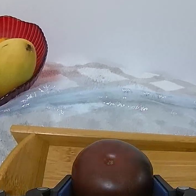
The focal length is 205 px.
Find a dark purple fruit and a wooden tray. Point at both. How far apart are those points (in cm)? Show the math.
Dark purple fruit: pixel (112, 178), depth ≈ 12.6 cm
Wooden tray: pixel (170, 145), depth ≈ 23.0 cm
Difference in the image plane ≈ 6.7 cm
Depth difference = 23.0 − 12.6 = 10.4 cm
Straight-line distance = √(difference in the image plane² + depth difference²) = √(6.7² + 10.4²) = 12.4 cm
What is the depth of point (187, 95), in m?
0.43
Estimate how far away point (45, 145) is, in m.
0.20
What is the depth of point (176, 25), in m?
0.47
